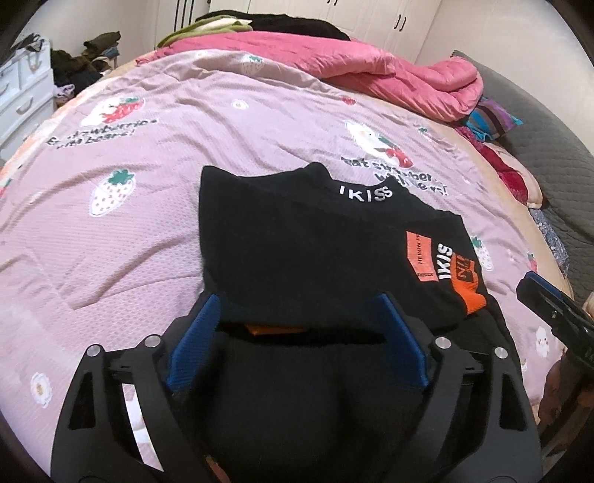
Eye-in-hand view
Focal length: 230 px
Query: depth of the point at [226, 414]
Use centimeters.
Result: 11.4cm or so.
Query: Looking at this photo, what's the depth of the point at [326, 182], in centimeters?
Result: That's 29.3cm.
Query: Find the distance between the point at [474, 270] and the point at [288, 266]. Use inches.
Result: It comes to 10.4in.
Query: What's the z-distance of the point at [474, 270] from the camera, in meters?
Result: Its depth is about 0.248m.
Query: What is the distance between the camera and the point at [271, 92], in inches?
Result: About 17.2in from the camera.
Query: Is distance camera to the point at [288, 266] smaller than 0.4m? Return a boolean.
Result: True
